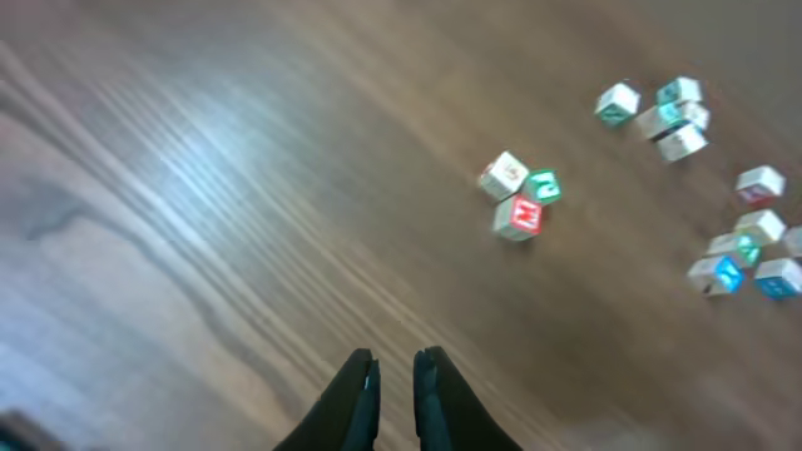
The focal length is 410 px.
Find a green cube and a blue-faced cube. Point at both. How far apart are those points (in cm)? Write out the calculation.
Green cube: at (541, 183), depth ≈ 38.0 cm
Blue-faced cube: at (619, 100), depth ≈ 44.5 cm
Difference in the image plane ≈ 14.7 cm
Depth difference = 44.5 - 38.0 = 6.5 cm
Straight-line distance = sqrt(difference in the image plane^2 + depth difference^2) = sqrt(14.7^2 + 6.5^2) = 16.1 cm
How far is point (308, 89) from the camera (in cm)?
37.4
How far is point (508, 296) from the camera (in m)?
0.373
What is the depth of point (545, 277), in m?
0.390
